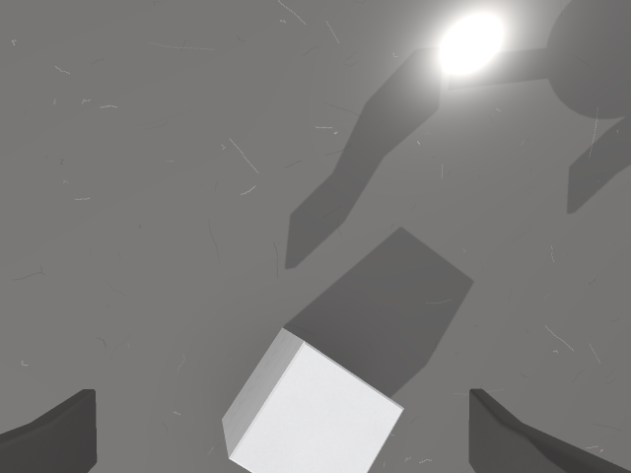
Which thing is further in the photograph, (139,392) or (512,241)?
(512,241)

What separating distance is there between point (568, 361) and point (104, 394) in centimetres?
22.6

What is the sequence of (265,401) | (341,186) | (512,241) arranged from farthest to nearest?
(512,241)
(341,186)
(265,401)

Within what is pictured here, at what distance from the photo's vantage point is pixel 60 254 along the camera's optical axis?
194mm

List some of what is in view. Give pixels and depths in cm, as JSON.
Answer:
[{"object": "cube", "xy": [307, 415], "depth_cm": 16.7}]

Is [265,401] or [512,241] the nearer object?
[265,401]

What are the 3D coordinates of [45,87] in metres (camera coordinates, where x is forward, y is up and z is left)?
(0.198, 0.062, 0.112)

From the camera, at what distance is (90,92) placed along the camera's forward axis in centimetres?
20.2

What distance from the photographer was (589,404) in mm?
250

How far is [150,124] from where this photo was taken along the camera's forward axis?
0.207m

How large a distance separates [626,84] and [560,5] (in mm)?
60

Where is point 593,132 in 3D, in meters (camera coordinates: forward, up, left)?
(0.265, 0.058, -0.155)

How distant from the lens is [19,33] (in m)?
0.197

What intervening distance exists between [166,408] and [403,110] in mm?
176

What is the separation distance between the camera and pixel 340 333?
0.220m

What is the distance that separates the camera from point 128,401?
0.643 ft

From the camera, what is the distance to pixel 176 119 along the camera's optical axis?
0.210m

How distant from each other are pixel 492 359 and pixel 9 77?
0.253 m
